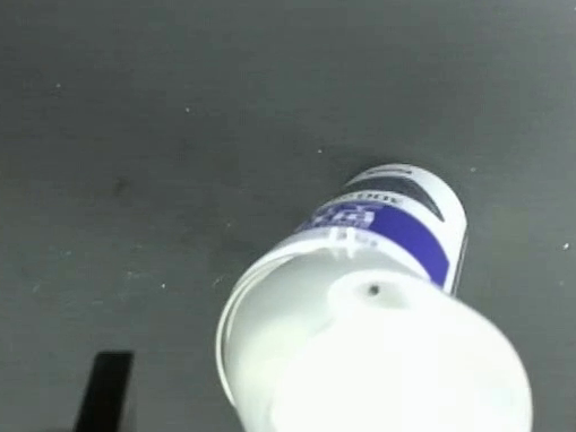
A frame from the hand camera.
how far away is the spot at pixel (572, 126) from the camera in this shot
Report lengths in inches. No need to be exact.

14 inches

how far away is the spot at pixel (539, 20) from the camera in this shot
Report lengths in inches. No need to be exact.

14 inches

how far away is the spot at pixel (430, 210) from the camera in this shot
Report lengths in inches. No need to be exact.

12 inches

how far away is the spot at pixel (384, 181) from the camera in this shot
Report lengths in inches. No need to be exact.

13 inches

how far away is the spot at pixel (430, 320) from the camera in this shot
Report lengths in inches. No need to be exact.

7 inches

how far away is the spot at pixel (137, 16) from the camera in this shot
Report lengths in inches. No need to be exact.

16 inches

